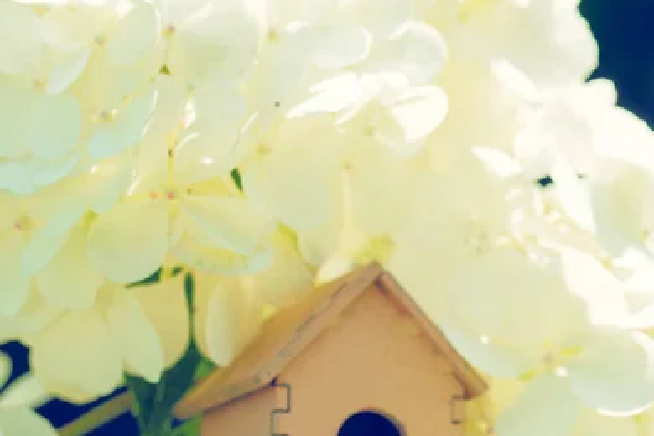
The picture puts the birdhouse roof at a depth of 56.6 centimeters.
